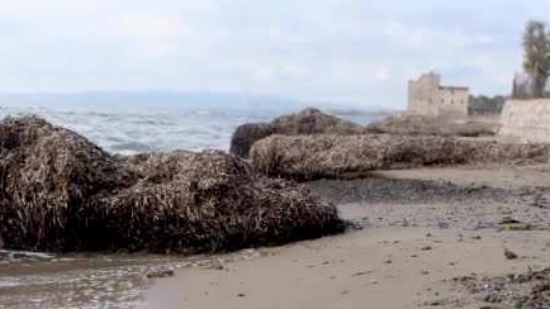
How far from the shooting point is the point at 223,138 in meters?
36.7

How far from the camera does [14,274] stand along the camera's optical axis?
645 cm

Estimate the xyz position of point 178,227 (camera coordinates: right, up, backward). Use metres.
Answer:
(-1.03, -0.78, -7.48)

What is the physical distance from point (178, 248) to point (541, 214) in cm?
428

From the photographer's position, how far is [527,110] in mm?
32407

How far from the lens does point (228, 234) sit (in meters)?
7.38

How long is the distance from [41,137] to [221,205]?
2.58 metres

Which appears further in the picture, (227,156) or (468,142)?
(468,142)

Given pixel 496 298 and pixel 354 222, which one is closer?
pixel 496 298

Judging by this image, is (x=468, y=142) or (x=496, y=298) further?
(x=468, y=142)

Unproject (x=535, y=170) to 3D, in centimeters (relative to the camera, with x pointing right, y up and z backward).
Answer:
(517, -31, -1422)

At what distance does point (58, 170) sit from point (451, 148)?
10.7m

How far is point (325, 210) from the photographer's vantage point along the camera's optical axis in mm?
7825

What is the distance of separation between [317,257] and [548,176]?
315 inches

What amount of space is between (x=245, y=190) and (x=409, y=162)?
8539 mm

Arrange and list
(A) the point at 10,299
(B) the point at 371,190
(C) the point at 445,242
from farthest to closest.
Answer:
(B) the point at 371,190, (C) the point at 445,242, (A) the point at 10,299

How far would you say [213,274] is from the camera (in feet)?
19.8

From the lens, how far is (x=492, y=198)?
408 inches

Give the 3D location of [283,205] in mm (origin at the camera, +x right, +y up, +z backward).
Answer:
(88, -556, -7660)

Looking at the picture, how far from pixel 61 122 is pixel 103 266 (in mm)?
39535

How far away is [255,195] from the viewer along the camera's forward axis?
7867 mm

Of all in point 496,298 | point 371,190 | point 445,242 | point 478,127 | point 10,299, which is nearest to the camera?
point 496,298

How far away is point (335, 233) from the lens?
305 inches
